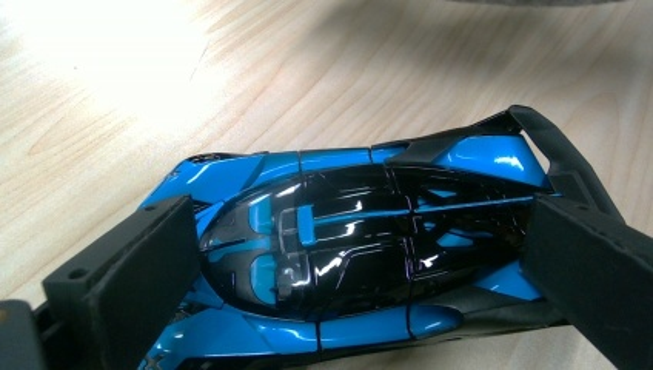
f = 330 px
Q: I wonder if the spot at <479, 142> is further away from the camera than the spot at <345, 33>.
A: Nope.
Q: camera distance: the spot at <180, 253> less than the spot at <259, 131>?
A: Yep.
Q: Find the distance between the spot at <525, 343> and the camera.
A: The distance between the lens and the spot at <525, 343> is 10.8 cm.
